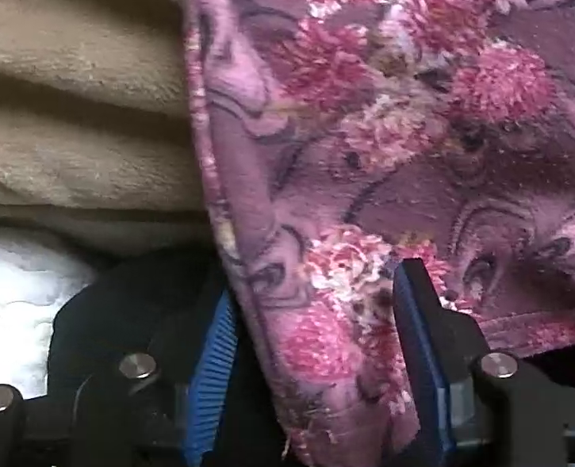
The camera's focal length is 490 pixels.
Operator: Tell me how far into the scene the surface at column 553, row 310 sits, measured from the camera. I need it in millimeters. Roughly is fine. Digits only.
Robot: 126
Operator: Determine the distance from the surface at column 534, row 182 to the surface at column 289, row 323. I need it in millimeters. Roughly is fine. Digits only.
Robot: 71
Operator: Please tell me the depth of the surface at column 534, row 182 as seen from the camera. I need it in millimeters. Roughly is fine. Digits only.
Robot: 115
Operator: Could you estimate how far the surface at column 296, row 281 is from the camera, in millimeters? Roughly is fine. Digits only.
Robot: 112
Operator: How far away from the viewer does the surface at column 12, row 90 sit, in millimeters? Roughly is fine. Digits only.
Robot: 109
